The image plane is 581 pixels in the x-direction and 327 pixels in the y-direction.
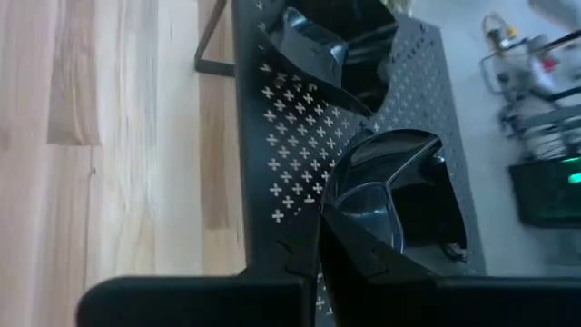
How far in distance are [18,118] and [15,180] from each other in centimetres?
5.3

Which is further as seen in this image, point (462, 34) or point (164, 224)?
point (462, 34)

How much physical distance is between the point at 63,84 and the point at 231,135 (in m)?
0.163

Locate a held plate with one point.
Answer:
(381, 194)

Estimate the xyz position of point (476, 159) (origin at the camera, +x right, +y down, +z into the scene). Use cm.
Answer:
(115.7, -3.4, 184.7)

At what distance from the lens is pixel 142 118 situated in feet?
0.977

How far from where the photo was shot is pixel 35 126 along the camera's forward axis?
0.832ft

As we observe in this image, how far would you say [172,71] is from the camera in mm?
322

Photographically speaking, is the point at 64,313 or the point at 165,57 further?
the point at 165,57

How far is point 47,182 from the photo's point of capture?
0.821 feet

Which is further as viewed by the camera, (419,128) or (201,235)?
(201,235)

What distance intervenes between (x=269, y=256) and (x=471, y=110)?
2229mm

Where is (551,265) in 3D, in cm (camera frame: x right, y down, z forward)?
(190.5, 73.9, 215.5)

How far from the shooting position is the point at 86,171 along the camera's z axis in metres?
0.265

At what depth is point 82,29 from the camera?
287 mm

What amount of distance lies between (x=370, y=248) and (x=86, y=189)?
27.9cm

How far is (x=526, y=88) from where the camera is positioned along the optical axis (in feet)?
6.992

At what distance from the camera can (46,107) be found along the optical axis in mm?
260
